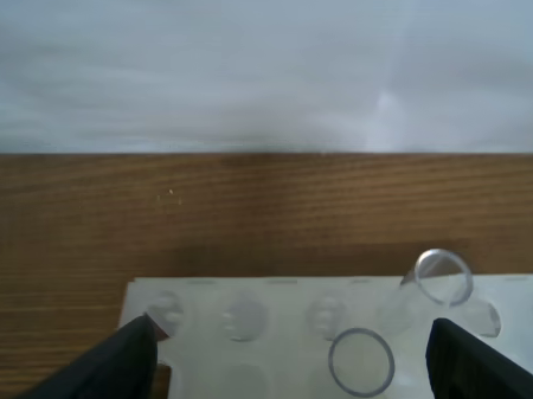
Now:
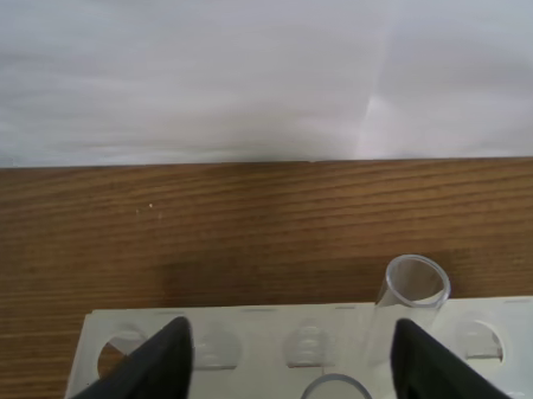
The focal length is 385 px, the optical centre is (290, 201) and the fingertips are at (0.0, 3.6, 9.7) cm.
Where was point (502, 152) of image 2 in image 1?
[503, 148]
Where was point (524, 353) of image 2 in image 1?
[519, 325]
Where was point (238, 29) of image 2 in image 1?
[258, 27]
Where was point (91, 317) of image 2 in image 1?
[133, 285]
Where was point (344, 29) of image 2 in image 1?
[356, 30]
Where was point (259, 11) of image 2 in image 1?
[278, 11]
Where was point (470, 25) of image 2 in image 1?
[476, 28]
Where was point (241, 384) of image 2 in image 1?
[267, 348]
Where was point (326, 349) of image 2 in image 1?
[342, 320]
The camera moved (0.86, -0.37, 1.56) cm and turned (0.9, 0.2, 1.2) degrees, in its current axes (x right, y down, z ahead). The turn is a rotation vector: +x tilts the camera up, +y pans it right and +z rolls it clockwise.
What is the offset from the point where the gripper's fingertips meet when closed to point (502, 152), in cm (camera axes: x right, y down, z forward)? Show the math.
Match in image 1: (503, 148)
Lens distortion: small
Corrected for the turn = (503, 148) rotated by (-0.9, -0.2, -1.2) degrees = (500, 150)
Parallax in x = 500 - 502 = -2 px, too small to triangulate
Depth by eye ~ 29.3 cm
Right of the camera ~ 16.3 cm
Down from the camera ~ -3.8 cm
From the fingertips = (right, down, depth) - fingertips = (16.3, -3.8, 29.3) - (0.0, 3.6, 9.7) = (16.3, -7.4, 19.6) cm
Between the fingers? no
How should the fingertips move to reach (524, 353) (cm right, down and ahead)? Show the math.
Match in image 1: (519, 325)
Lens distortion: small
Corrected for the turn = (519, 325) rotated by (-0.9, -0.2, -1.2) degrees = (521, 327)
Parallax in y = 327 - 353 = -26 px
Pixels from centre = 327 - 201 = 126 px
Depth = (focal length * move down - pixels from centre * move ahead) / parallax = (385 * (-0.37) - 126 * 1.56) / (-26) = (-142.45 - 196.56) / (-26) = -339.01 / (-26) = 13.0 cm
Right of the camera = (x - centre x) * depth / focal length = (524 - 290) * 13.0 / 385 = 7.9 cm
Down from the camera = (y - centre y) * depth / focal length = (353 - 201) * 13.0 / 385 = 5.1 cm
From the fingertips = (right, down, depth) - fingertips = (7.9, 5.1, 13.0) - (0.0, 3.6, 9.7) = (7.9, 1.5, 3.3) cm
Between the fingers? no
